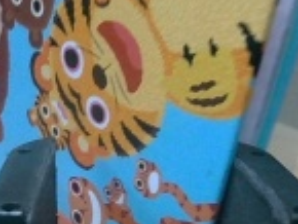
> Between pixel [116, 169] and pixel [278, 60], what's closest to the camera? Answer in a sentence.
Pixel [278, 60] is in front.
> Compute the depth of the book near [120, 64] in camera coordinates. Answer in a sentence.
Its depth is about 9.4 cm.
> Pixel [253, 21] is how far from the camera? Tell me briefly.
Maybe 7.6 cm.
